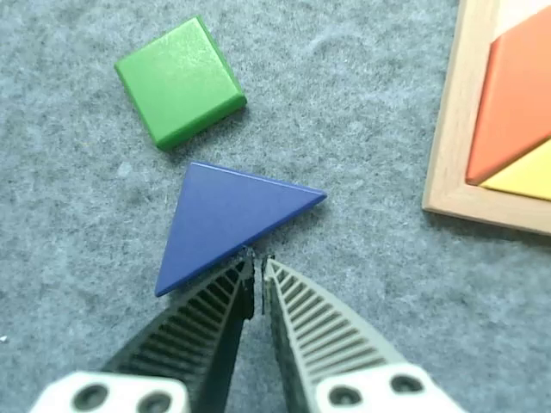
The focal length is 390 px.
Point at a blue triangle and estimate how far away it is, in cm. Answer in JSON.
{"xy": [229, 214], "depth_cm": 12.7}
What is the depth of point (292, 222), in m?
0.135
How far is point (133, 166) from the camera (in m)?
0.142
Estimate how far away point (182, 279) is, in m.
0.127
